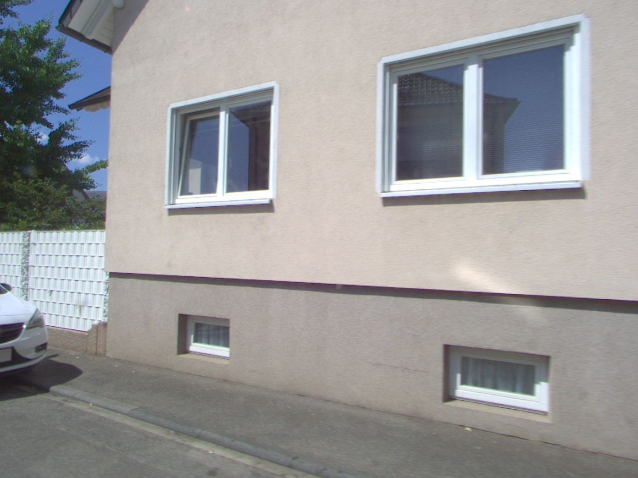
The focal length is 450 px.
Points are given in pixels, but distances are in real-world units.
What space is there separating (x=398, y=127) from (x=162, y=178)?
345 centimetres

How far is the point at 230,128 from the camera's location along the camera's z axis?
589cm

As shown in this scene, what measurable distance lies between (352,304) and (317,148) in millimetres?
1727

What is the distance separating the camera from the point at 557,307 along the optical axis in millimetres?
3912

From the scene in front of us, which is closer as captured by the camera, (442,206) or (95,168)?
(442,206)

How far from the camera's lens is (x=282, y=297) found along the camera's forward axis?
5.27m

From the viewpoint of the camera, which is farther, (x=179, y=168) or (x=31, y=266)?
(x=31, y=266)

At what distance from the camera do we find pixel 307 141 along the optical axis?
5.15 meters

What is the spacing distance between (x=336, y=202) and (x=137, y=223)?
10.8 feet

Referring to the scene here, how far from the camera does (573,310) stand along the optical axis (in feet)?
12.6

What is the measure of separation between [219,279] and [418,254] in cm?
264

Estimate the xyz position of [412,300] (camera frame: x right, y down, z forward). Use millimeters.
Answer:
(930, 592, 4522)

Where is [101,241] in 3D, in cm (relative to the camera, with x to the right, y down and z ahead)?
(-359, 3, 732)

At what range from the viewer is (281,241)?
528 centimetres

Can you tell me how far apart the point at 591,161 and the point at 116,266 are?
617cm

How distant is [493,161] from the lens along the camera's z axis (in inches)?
178

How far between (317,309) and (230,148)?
2.38 metres

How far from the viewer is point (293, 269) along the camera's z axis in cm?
519

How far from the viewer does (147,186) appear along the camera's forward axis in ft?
21.3

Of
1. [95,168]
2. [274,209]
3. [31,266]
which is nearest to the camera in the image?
[274,209]

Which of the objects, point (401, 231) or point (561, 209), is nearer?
point (561, 209)

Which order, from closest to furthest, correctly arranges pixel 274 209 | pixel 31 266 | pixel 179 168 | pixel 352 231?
pixel 352 231 → pixel 274 209 → pixel 179 168 → pixel 31 266

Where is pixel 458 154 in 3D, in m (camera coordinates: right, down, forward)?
(1.44, -0.84, 4.70)
